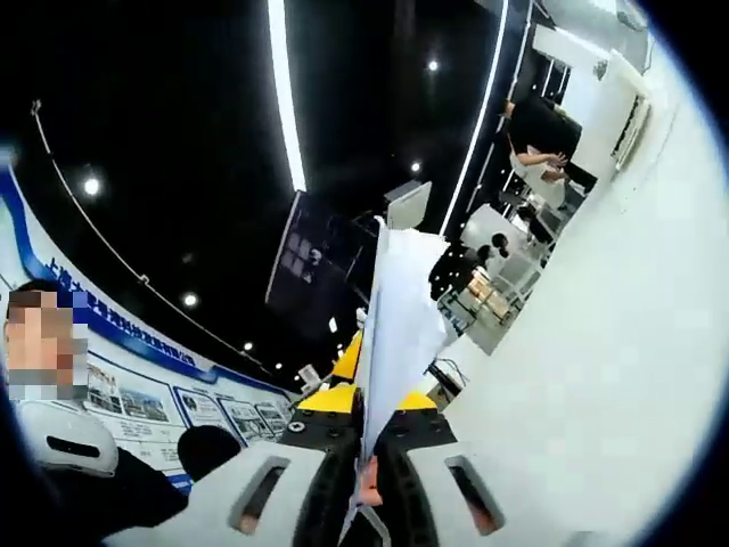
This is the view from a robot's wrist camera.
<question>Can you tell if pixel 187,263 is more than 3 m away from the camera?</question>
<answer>No</answer>
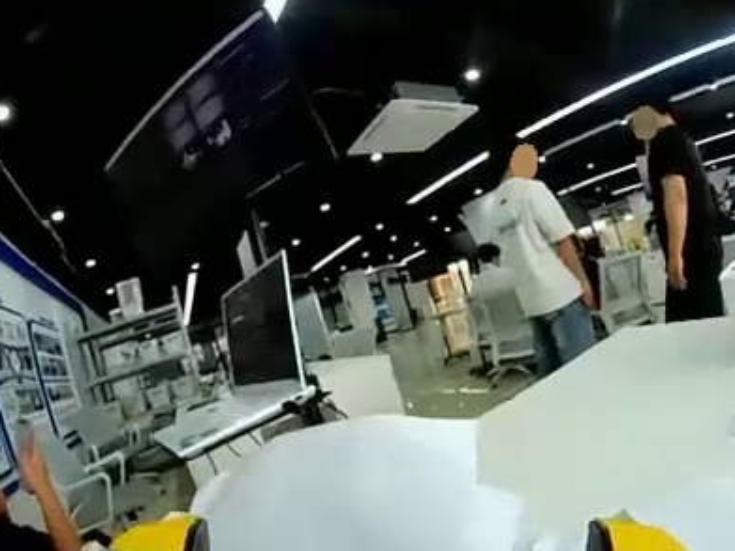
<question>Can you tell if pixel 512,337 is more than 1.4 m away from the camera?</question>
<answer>Yes</answer>
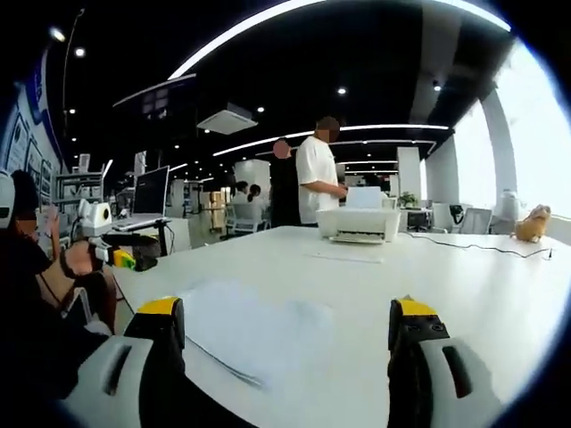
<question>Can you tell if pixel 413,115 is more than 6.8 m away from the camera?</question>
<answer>No</answer>
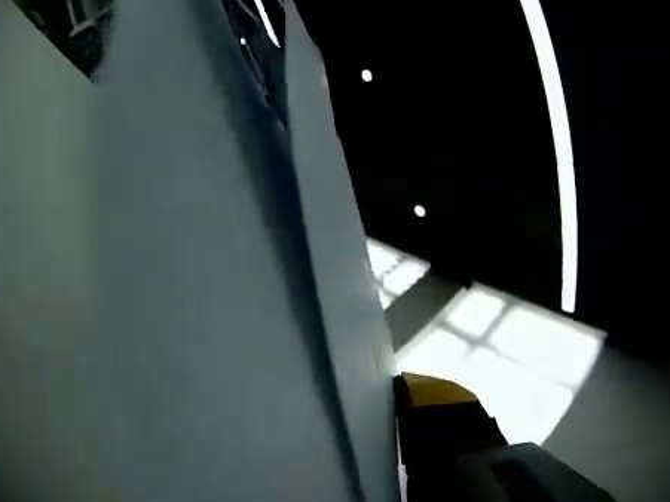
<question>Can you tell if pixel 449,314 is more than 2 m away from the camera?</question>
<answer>Yes</answer>
